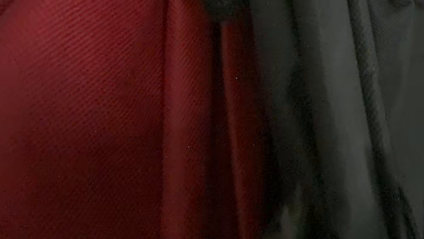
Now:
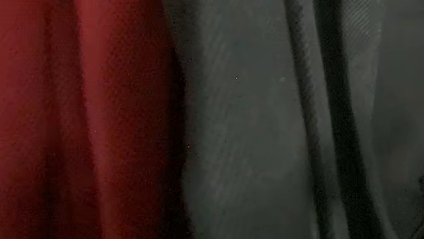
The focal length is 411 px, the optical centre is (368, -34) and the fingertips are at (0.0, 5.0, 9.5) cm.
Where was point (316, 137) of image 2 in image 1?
[380, 146]
